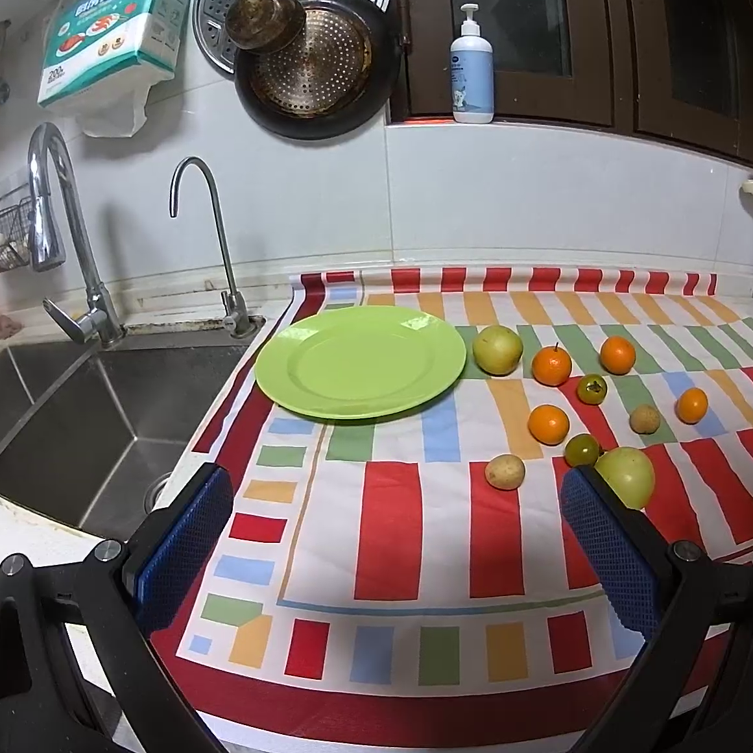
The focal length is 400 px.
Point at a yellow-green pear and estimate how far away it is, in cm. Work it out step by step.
Pixel: (496, 351)
Endpoints: (475, 338), (519, 363)
Span in the image = √((519 - 475)² + (363 - 338)²) = 51 px
Physical span ≈ 5.1 cm
Distance from the camera = focal length × physical span / span in the image = 400 × 5.1 / 51 = 40.0 cm
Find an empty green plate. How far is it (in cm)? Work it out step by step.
Pixel: (358, 362)
Endpoints: (254, 365), (466, 359)
Span in the image = √((466 - 254)² + (365 - 359)²) = 212 px
Physical span ≈ 22.0 cm
Distance from the camera = focal length × physical span / span in the image = 400 × 22.0 / 212 = 41.5 cm
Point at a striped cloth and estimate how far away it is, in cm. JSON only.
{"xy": [467, 529], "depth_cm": 24.8}
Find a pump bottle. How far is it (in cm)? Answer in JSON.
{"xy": [472, 72], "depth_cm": 44.1}
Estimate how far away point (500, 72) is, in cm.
48.7
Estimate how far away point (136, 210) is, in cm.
54.5
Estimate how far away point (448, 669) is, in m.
0.165
